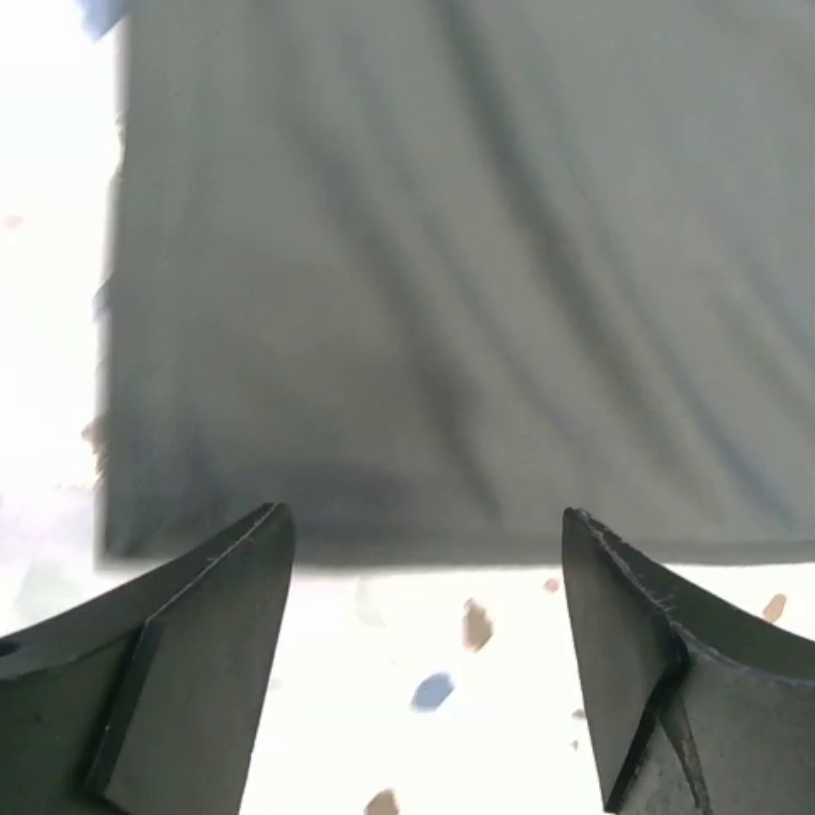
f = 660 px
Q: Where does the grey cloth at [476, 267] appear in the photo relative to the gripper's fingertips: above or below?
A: above
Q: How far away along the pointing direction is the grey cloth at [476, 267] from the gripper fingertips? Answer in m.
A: 0.080
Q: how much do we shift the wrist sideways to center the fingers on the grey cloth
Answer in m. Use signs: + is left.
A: -0.013
